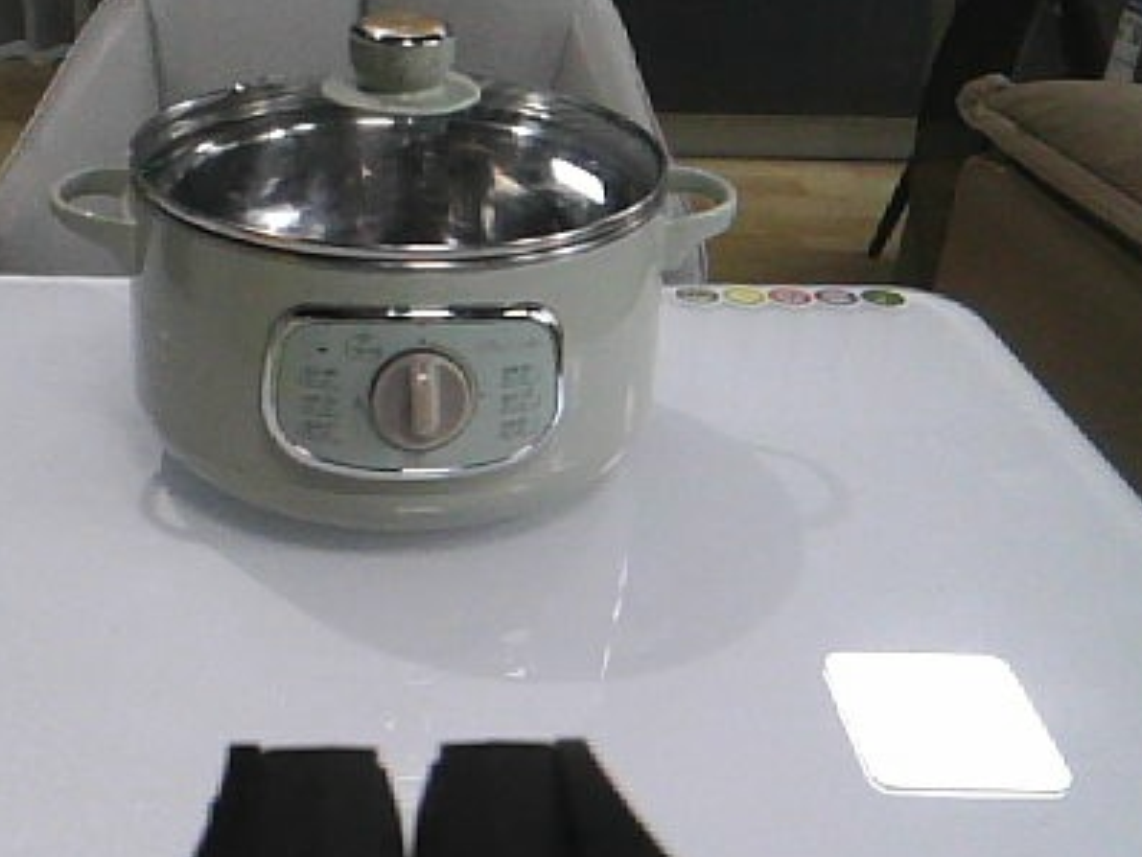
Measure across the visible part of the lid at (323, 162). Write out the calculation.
Physical span ≈ 23.2 cm
Endpoints: (133, 162), (665, 162)
Apparent span = 665 - 133 = 532 px
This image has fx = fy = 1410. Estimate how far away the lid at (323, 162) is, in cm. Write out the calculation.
Depth = focal length × physical span / apparent span = 1410 × 23.2 / 532 = 61.5 cm
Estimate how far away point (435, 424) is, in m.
0.554
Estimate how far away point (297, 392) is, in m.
0.558
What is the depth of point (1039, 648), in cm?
57.0
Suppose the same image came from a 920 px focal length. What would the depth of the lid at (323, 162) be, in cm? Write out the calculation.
Depth = focal length × physical span / apparent span = 920 × 23.2 / 532 = 40.1 cm
